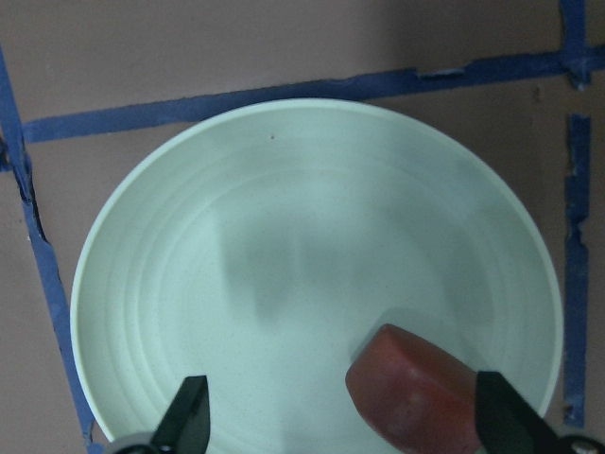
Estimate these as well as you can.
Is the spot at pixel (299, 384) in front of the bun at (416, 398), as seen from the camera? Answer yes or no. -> No
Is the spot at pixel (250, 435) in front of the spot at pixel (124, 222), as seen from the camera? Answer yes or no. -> No
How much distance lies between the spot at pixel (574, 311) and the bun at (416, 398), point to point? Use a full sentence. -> The Euclidean distance from the spot at pixel (574, 311) to the bun at (416, 398) measures 9 cm.
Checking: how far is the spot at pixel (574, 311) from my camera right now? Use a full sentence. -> Measured from the camera, the spot at pixel (574, 311) is 20 cm away.
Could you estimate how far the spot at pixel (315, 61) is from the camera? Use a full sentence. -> The camera is separated from the spot at pixel (315, 61) by 18 cm.
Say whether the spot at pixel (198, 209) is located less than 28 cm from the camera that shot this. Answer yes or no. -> Yes
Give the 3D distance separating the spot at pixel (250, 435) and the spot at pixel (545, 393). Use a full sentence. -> The 3D distance between the spot at pixel (250, 435) and the spot at pixel (545, 393) comes to 14 cm.
